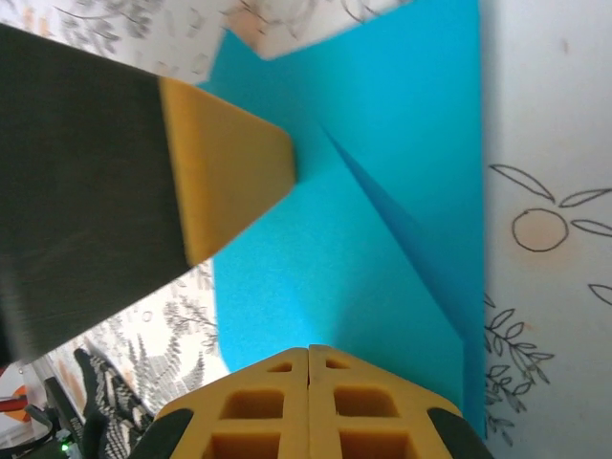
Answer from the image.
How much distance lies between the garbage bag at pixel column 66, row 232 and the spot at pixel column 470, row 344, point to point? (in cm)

Not in the image

Tell me the distance between the spot at pixel column 420, row 27 and the spot at pixel column 426, row 110. (in cm)

About 1.6 cm

How far is the spot at pixel column 235, row 53 from me, looking through this camera? (in cm)

About 10.9 cm

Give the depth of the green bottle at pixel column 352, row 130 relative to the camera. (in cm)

Not visible

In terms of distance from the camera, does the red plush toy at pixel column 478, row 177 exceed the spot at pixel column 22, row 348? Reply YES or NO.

Red plush toy not found

